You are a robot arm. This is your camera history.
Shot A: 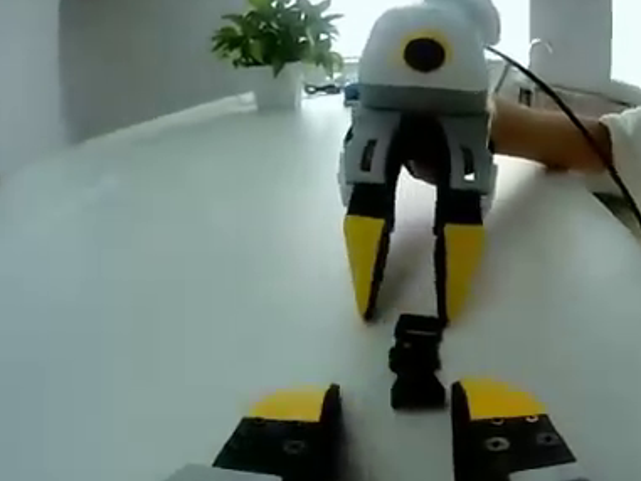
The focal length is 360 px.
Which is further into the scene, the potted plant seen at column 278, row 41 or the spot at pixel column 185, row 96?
The spot at pixel column 185, row 96.
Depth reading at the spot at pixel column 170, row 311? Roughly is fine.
19 centimeters.
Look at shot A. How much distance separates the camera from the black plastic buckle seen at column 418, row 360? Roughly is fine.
14 centimeters.
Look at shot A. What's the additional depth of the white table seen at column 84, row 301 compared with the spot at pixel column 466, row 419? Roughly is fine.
11 centimeters.
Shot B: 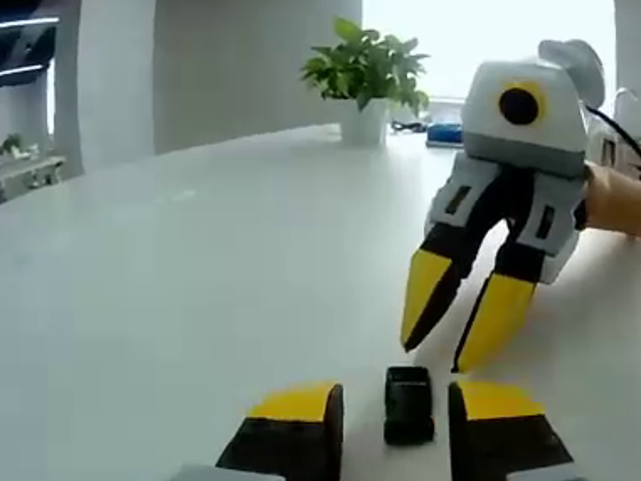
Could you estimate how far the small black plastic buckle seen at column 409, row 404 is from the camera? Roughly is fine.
12 centimeters.
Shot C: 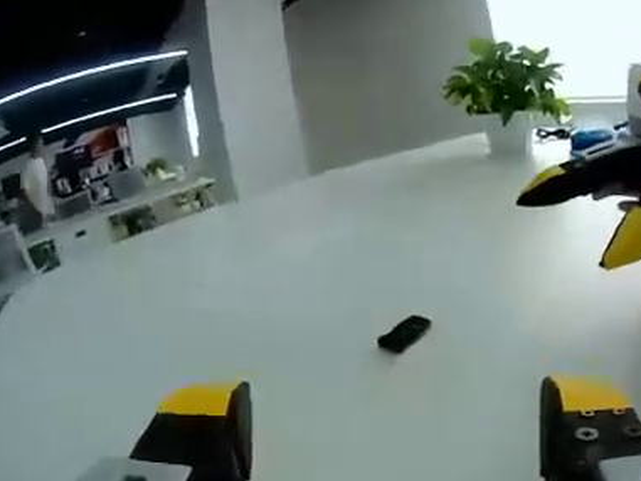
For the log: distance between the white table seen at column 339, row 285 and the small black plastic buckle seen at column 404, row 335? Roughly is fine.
12 centimeters.
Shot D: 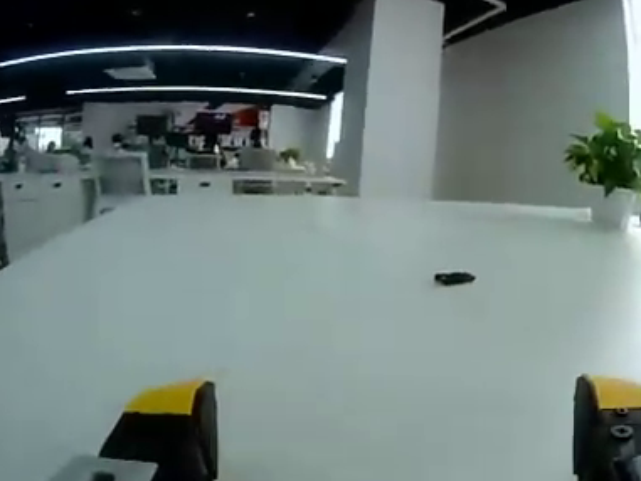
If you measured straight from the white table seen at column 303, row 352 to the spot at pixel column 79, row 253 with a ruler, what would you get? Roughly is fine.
32 centimeters.
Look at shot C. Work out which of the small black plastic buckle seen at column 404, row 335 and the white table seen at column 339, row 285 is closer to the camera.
The small black plastic buckle.
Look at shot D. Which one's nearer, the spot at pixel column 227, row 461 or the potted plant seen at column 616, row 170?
The spot at pixel column 227, row 461.
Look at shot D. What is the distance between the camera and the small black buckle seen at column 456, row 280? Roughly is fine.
34 centimeters.
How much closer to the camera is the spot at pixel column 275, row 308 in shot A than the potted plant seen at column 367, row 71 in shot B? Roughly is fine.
69 centimeters.
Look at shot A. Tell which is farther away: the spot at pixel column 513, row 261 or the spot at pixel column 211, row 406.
The spot at pixel column 513, row 261.
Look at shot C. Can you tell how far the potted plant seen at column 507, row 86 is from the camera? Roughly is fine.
81 centimeters.
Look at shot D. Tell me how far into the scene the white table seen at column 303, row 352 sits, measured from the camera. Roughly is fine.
21 centimeters.
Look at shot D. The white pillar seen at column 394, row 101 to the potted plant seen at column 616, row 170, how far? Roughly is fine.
245 centimeters.
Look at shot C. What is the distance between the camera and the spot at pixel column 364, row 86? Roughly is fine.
303 centimeters.
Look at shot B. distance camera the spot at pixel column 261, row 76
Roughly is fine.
267 centimeters.
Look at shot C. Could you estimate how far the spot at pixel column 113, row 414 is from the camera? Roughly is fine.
22 centimeters.
